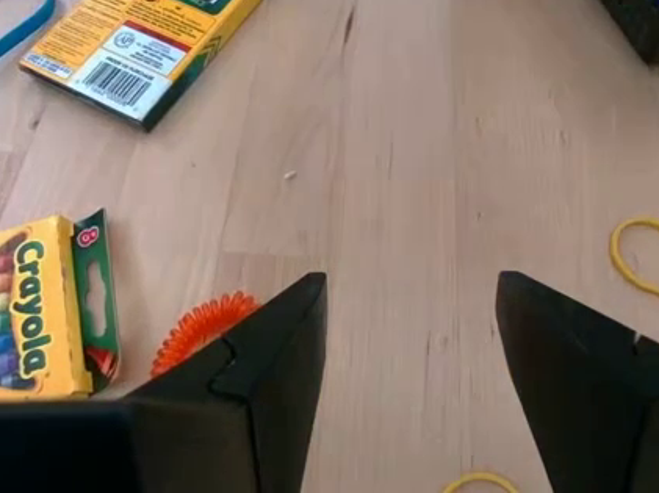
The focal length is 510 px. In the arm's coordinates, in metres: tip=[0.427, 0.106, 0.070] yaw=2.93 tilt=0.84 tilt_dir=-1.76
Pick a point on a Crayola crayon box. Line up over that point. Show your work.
Crayola crayon box: pixel (127, 52)
Going straight down, the gripper lands at: (405, 365)
Offset right in the picture ~ -0.125 m
Offset up in the picture ~ 0.136 m
Picture right, in the arm's axes = (cos(yaw), sin(yaw)) = (cos(2.93), sin(2.93)) = (-0.978, 0.210)
Picture up, in the arm's axes = (-sin(yaw), cos(yaw)) = (-0.210, -0.978)
Move = offset right * picture right + offset up * picture up = -0.125 * (-0.978, 0.210) + 0.136 * (-0.210, -0.978) = (0.094, -0.159) m
Goal = tip + move = (0.427, 0.106) + (0.094, -0.159) = (0.521, -0.053) m
Length of the move = sqrt(0.094**2 + (-0.159)**2) = 0.185 m
Lined up before moving (within 0.02 m)? 0.185 >= 0.02, so no
